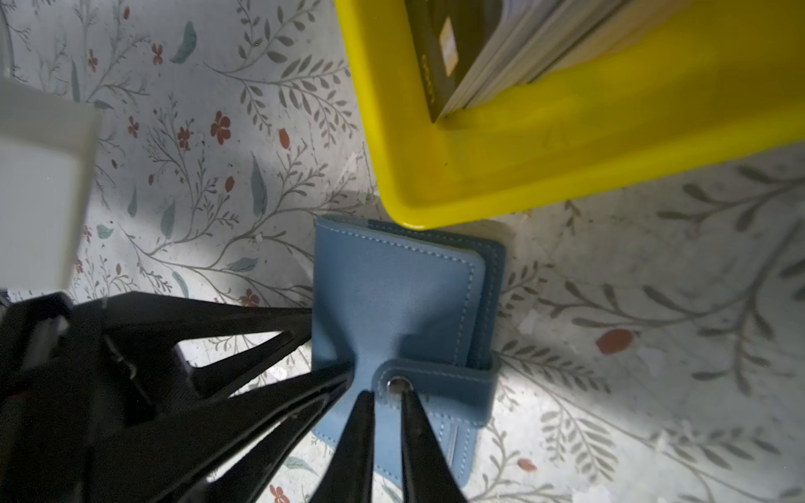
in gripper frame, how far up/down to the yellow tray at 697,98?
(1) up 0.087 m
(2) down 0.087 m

(1) up 0.087 m

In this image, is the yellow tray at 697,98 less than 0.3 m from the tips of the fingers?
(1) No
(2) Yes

(2) Yes

